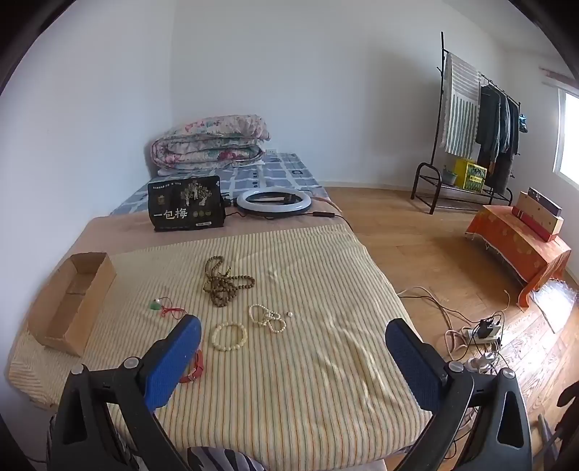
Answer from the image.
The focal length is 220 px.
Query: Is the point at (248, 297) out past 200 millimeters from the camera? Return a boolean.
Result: true
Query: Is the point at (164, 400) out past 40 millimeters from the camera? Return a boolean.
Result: true
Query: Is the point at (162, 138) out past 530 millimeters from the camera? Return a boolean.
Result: true
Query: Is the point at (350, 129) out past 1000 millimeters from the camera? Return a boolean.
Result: true
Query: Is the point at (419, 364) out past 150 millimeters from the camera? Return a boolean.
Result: false
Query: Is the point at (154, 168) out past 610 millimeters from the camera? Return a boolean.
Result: true
